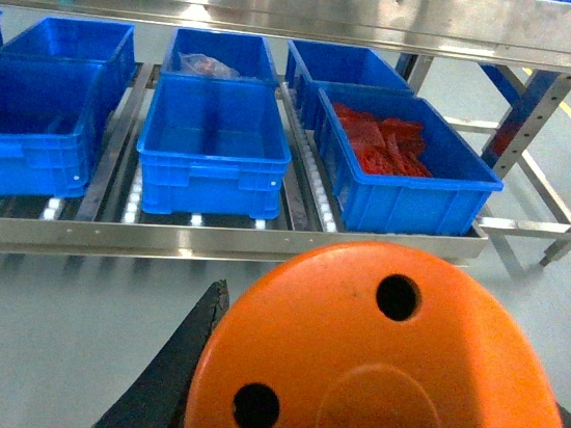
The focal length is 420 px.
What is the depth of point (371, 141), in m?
1.16
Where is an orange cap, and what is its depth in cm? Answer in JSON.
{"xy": [371, 345], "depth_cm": 7.0}
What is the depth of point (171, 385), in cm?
6.9
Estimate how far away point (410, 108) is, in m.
1.25
